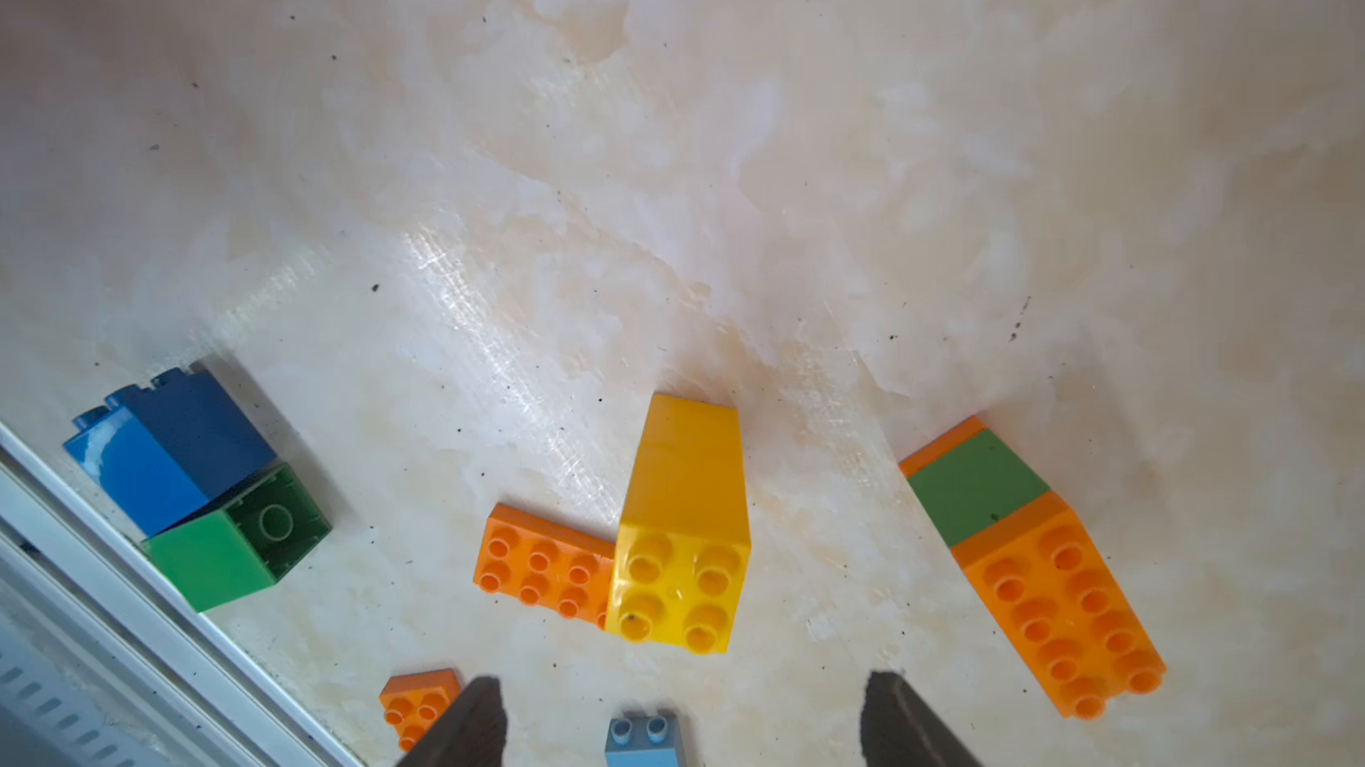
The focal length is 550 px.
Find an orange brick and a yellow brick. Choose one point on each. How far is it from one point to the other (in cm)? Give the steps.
Orange brick: at (1031, 563), depth ≈ 15.0 cm
Yellow brick: at (682, 549), depth ≈ 13.1 cm
Gap in the image plane ≈ 9.6 cm
Depth gap = 15.0 − 13.1 = 1.9 cm
Total distance = √(gap in the image plane² + depth gap²) = √(9.6² + 1.9²) = 9.8 cm
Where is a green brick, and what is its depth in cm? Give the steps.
Position in the image: (230, 552)
Opposite edges: (220, 506), (265, 588)
Size in the image = √((265 − 220)² + (588 − 506)²) = 94 px
Physical size ≈ 3.2 cm
Depth = focal length × physical size / size in the image = 550 × 3.2 / 94 = 18.7 cm
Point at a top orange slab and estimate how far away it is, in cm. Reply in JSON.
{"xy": [971, 426], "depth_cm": 19.4}
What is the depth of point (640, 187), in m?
0.175
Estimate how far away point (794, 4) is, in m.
0.156
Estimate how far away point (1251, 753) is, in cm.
25.0
